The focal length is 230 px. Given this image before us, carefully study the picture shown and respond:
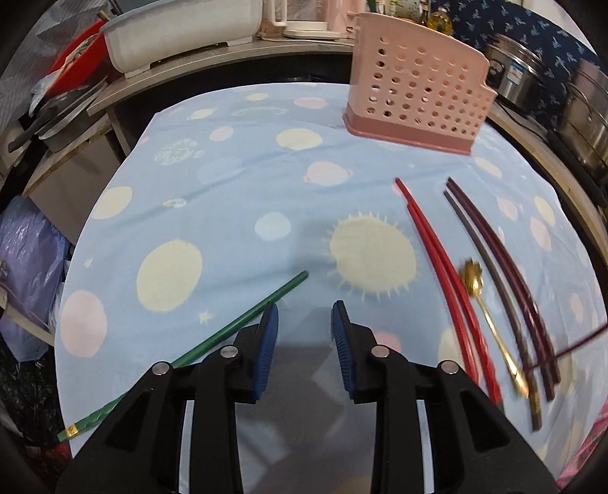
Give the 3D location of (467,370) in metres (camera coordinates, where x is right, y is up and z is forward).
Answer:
(0.101, -0.077, 0.104)

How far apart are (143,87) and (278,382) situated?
507 mm

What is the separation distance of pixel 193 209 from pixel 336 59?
22.56 inches

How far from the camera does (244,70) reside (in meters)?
0.398

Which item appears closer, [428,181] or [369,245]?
[369,245]

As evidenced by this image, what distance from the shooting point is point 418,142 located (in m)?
0.237

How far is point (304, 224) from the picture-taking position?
0.161 meters

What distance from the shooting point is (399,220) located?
167mm

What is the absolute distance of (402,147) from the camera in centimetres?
23.0

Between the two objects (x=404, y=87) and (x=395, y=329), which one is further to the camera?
(x=404, y=87)

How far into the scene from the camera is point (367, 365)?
74 millimetres

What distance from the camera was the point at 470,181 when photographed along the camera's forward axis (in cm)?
20.7

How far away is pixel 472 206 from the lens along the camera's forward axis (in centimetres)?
18.0

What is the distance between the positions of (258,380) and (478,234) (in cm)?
20.2

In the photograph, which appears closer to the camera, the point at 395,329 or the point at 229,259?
the point at 395,329

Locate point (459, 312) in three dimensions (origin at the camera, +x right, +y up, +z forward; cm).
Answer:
(10.0, -4.2, 12.3)

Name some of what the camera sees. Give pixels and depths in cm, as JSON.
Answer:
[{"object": "blue dotted tablecloth", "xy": [212, 212], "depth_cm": 16.4}, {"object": "gold spoon", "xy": [490, 323], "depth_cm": 12.1}, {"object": "pink perforated utensil holder", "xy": [416, 91], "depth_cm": 18.6}, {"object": "green chopstick", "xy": [212, 342], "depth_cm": 11.4}]

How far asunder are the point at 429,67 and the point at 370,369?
0.856 ft
